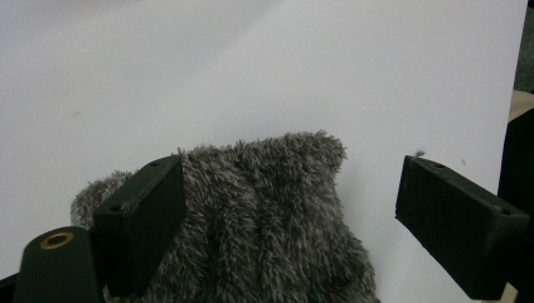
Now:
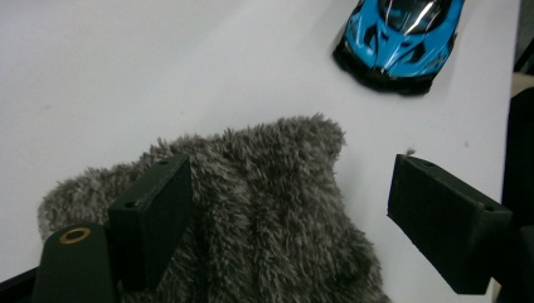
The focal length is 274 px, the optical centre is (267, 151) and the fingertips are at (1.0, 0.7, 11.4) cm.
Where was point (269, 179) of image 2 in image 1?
[275, 187]
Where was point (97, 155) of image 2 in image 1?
[121, 160]
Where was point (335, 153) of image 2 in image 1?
[336, 166]
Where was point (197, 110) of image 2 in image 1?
[211, 121]
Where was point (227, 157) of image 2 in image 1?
[238, 166]
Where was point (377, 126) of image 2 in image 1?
[378, 142]
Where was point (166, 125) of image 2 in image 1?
[183, 134]
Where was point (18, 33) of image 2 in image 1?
[52, 45]
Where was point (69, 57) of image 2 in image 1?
[97, 68]
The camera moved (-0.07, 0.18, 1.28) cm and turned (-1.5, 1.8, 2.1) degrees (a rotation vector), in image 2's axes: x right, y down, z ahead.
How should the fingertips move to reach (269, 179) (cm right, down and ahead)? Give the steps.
Same point in image 1: (275, 187)
Lens distortion: small
With the camera's turn undone = (275, 187) rotated by (1.5, -1.8, -2.1) degrees = (268, 180)
Disparity in x = 268 - 269 = -1 px, too small to triangulate
Depth: about 11.0 cm
Right of the camera = (x - centre x) * depth / focal length = (269 - 267) * 11.0 / 274 = 0.1 cm
Down from the camera = (y - centre y) * depth / focal length = (179 - 151) * 11.0 / 274 = 1.1 cm
From the fingertips = (right, down, depth) - fingertips = (0.1, 1.1, 11.0) - (1.0, 0.7, 11.4) = (-0.9, 0.4, -0.4) cm
Would the fingertips close on that exact spot? yes
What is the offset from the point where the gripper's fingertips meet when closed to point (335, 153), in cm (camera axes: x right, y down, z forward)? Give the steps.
Same point in image 1: (336, 166)
Lens distortion: small
With the camera's turn undone = (336, 166) rotated by (1.5, -1.8, -2.1) degrees = (327, 156)
Disparity in x = 327 - 335 = -8 px, too small to triangulate
Depth: about 12.0 cm
Right of the camera = (x - centre x) * depth / focal length = (335 - 267) * 12.0 / 274 = 3.0 cm
Down from the camera = (y - centre y) * depth / focal length = (153 - 151) * 12.0 / 274 = 0.1 cm
From the fingertips = (right, down, depth) - fingertips = (3.0, 0.1, 12.0) - (1.0, 0.7, 11.4) = (2.0, -0.6, 0.6) cm
Would the fingertips close on that exact spot? maybe
